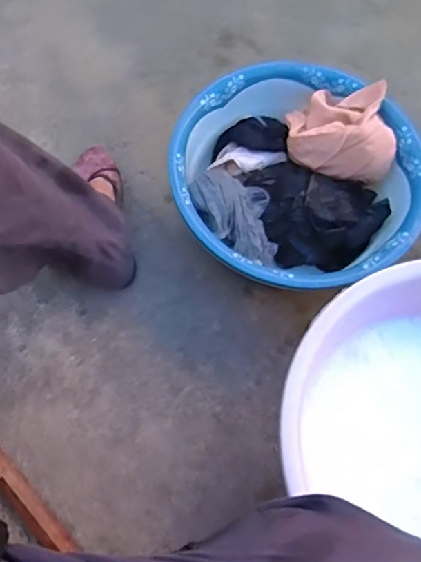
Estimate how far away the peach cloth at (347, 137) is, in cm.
81.4
